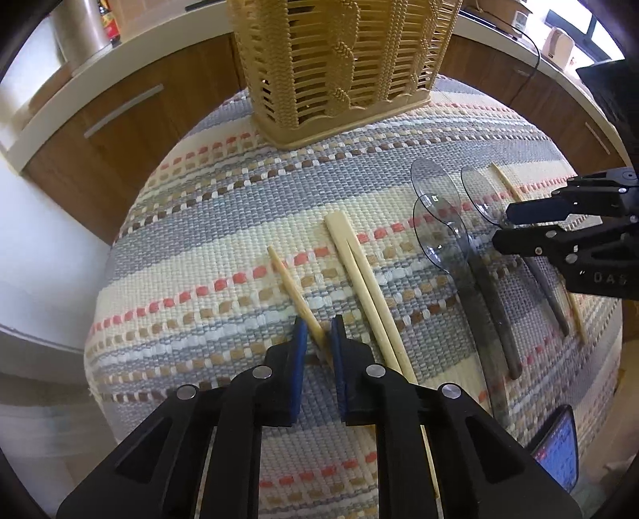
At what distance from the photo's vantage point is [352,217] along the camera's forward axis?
0.153 m

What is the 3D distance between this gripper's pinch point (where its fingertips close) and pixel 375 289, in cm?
3.8

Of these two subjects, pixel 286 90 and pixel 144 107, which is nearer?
pixel 286 90

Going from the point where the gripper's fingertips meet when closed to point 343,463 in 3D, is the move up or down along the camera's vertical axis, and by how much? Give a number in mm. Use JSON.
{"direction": "down", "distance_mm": 74}

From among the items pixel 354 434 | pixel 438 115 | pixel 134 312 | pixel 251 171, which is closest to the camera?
pixel 354 434

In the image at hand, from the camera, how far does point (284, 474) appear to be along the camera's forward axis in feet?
0.325

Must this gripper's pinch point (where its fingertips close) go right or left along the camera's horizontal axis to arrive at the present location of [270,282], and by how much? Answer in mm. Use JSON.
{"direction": "left", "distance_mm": 28}

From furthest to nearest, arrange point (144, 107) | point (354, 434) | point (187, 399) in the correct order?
point (144, 107) > point (354, 434) > point (187, 399)

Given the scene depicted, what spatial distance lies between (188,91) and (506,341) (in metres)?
0.442

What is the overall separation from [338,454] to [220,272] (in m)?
0.126

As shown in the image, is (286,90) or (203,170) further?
(203,170)

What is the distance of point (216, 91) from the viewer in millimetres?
265

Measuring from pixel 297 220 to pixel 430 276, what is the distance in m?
0.089

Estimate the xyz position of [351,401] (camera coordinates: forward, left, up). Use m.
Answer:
(0.069, -0.010, -0.043)

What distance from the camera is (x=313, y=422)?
11.1 cm

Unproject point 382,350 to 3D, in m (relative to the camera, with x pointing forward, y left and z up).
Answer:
(0.123, -0.033, -0.046)

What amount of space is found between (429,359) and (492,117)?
11.73 inches

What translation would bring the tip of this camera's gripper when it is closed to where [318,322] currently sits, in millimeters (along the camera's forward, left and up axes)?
(0, 0, 4)

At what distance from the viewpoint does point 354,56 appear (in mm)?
117

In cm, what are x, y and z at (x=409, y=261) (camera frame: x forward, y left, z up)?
(14.3, -5.4, 0.2)

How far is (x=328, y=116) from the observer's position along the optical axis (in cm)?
16.0

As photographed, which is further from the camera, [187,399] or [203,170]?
[203,170]

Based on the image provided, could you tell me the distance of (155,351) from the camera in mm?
121

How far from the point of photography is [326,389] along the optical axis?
0.386ft

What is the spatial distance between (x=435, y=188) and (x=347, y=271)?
9.6cm

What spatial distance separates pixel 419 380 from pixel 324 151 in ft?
0.551

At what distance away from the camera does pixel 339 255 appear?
0.470ft
